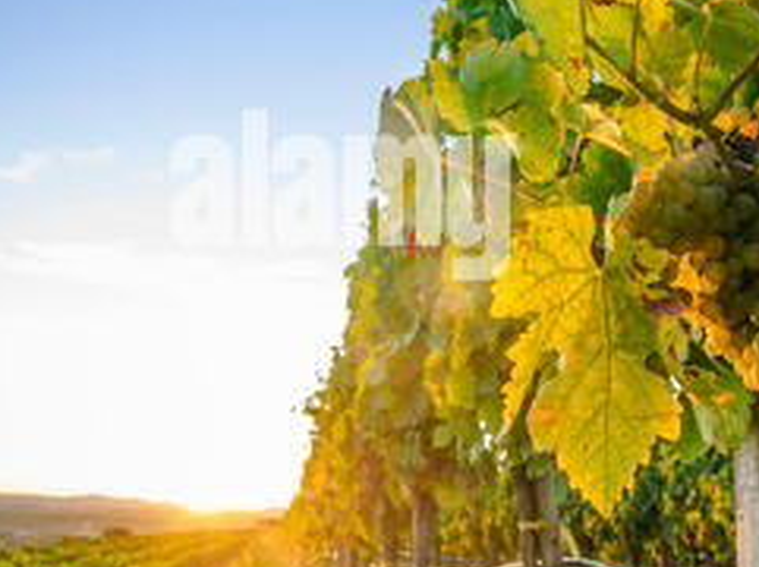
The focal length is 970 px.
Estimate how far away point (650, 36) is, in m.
0.502
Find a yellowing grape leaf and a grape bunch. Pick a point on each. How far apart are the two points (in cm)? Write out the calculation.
Yellowing grape leaf: pixel (587, 354), depth ≈ 55.1 cm
Grape bunch: pixel (751, 275), depth ≈ 49.5 cm
Offset across the image ≈ 8.4 cm
Depth offset = 55.1 - 49.5 = 5.6 cm
Distance = √(offset across the image² + depth offset²) = √(8.4² + 5.6²) = 10.1 cm
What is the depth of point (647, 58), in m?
0.509
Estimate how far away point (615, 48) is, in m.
0.515
